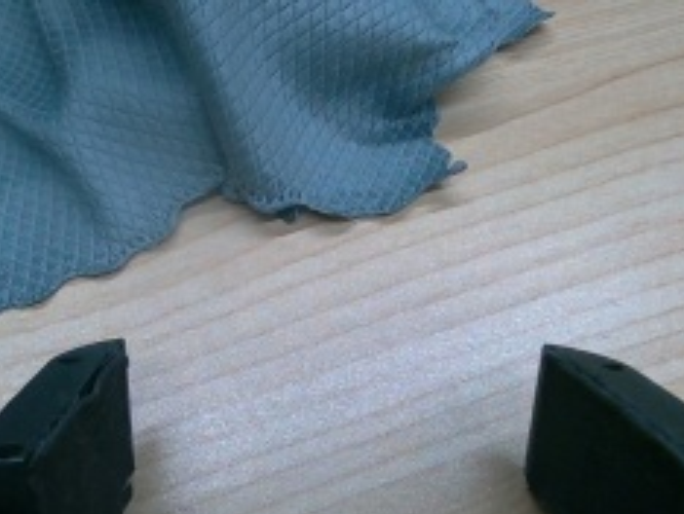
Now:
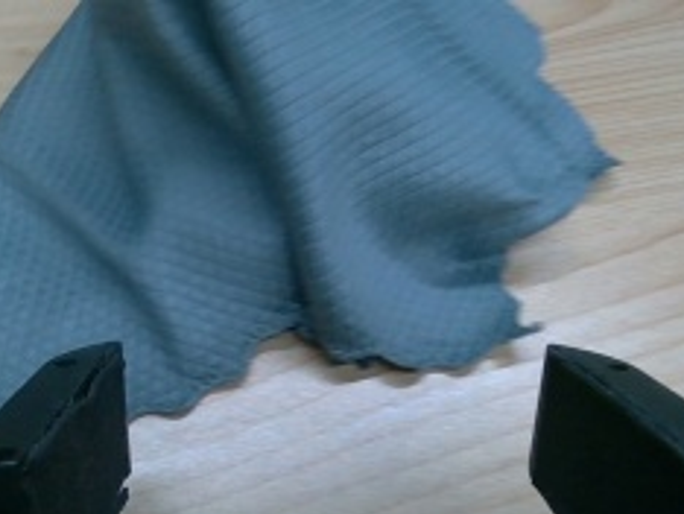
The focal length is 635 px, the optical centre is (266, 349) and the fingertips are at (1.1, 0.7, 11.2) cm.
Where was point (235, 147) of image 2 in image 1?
[145, 17]
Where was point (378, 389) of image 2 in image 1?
[307, 241]
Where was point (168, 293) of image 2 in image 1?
[90, 163]
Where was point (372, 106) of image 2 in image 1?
out of view
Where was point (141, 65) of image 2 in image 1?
out of view
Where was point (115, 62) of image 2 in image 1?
out of view
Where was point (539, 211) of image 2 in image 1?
[458, 54]
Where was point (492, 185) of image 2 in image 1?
[404, 26]
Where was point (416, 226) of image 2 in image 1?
[333, 79]
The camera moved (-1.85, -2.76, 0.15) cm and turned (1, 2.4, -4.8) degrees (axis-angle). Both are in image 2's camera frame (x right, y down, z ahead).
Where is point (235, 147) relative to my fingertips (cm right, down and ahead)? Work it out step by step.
In image 1: (145, 17)
Lens distortion: small
Without the rotation = (145, 17) rotated by (-1, -2.4, 4.8) degrees = (146, 18)
Disparity in y = 18 - 147 = -129 px
Pixels from centre = 18 - 349 = -331 px
Depth = (focal length * move down - pixels from centre * move ahead) / disparity = (635 * (-2.76) - (-331) * 0.15) / (-129) = (-1752.6 - (-49.65)) / (-129) = -1702.95 / (-129) = 13.2 cm
Right of the camera = (x - centre x) * depth / focal length = (235 - 266) * 13.2 / 635 = -0.6 cm
Down from the camera = (y - centre y) * depth / focal length = (147 - 349) * 13.2 / 635 = -4.2 cm
Offset = (right, down, depth) - fingertips = (-0.6, -4.2, 13.2) - (1.1, 0.7, 11.2) = (-1.7, -4.9, 2.0) cm
Between the fingers? no
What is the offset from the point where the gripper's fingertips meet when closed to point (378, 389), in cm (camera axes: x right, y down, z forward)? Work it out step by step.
In image 1: (307, 241)
Lens distortion: small
Without the rotation = (307, 241) rotated by (-1, -2.4, 4.8) degrees = (289, 255)
Disparity in y = 255 - 389 = -134 px
Pixels from centre = 255 - 349 = -94 px
Depth = (focal length * move down - pixels from centre * move ahead) / disparity = (635 * (-2.76) - (-94) * 0.15) / (-134) = (-1752.6 - (-14.1)) / (-134) = -1738.5 / (-134) = 13.0 cm
Right of the camera = (x - centre x) * depth / focal length = (378 - 266) * 13.0 / 635 = 2.3 cm
Down from the camera = (y - centre y) * depth / focal length = (389 - 349) * 13.0 / 635 = 0.8 cm
Offset = (right, down, depth) - fingertips = (2.3, 0.8, 13.0) - (1.1, 0.7, 11.2) = (1.2, 0.1, 1.8) cm
Between the fingers? no
